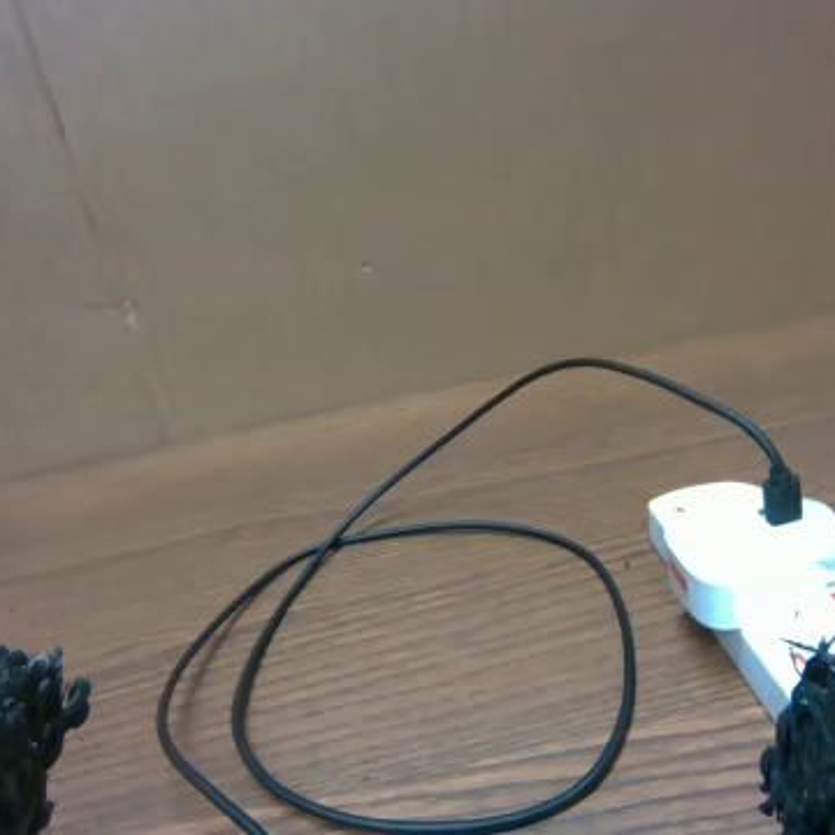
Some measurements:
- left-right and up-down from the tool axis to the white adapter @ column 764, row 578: 13.0 cm to the right, 11.0 cm down
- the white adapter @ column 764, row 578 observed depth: 29.4 cm
